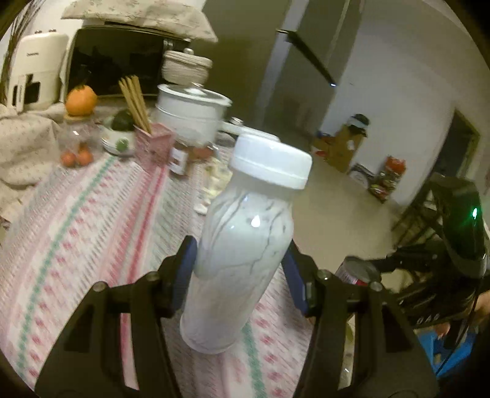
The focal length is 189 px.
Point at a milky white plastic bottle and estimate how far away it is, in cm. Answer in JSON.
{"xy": [245, 245], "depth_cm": 8.0}
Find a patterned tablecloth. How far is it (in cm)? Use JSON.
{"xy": [77, 233], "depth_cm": 22.0}
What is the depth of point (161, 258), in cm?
25.6
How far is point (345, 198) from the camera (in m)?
1.592
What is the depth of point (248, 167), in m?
0.082
